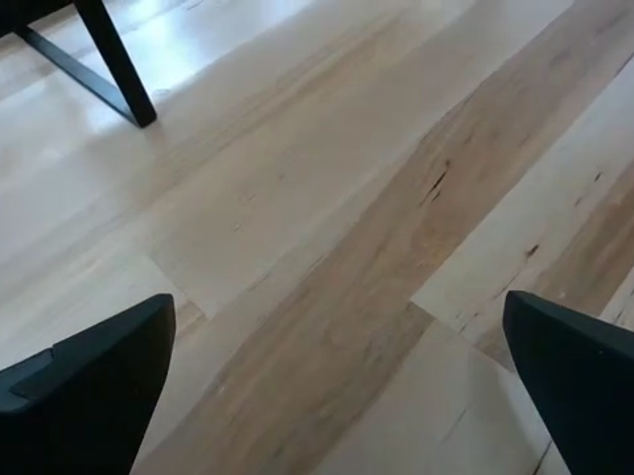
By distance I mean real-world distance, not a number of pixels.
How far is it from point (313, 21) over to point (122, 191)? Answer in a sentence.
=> Point (313, 21) and point (122, 191) sit about 15.8 cm from each other.
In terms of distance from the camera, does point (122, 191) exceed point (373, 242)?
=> yes
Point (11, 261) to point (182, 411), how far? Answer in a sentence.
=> Taking depth into account, point (11, 261) and point (182, 411) are 10.7 cm apart.
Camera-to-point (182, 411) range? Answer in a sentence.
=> From the lens, point (182, 411) is about 12.6 cm away.
